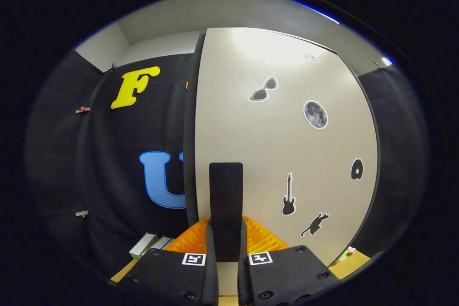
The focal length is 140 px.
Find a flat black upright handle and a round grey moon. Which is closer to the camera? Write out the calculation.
Flat black upright handle: pixel (226, 199), depth ≈ 11.7 cm
Round grey moon: pixel (315, 114), depth ≈ 15.3 cm
Comparison: 11.7 < 15.3
Answer: flat black upright handle
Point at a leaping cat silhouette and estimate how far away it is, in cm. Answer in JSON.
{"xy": [315, 224], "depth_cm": 15.7}
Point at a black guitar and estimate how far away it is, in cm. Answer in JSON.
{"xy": [288, 195], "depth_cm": 15.5}
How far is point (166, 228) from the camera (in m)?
0.564
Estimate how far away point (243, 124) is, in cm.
15.5
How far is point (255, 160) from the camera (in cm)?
15.5
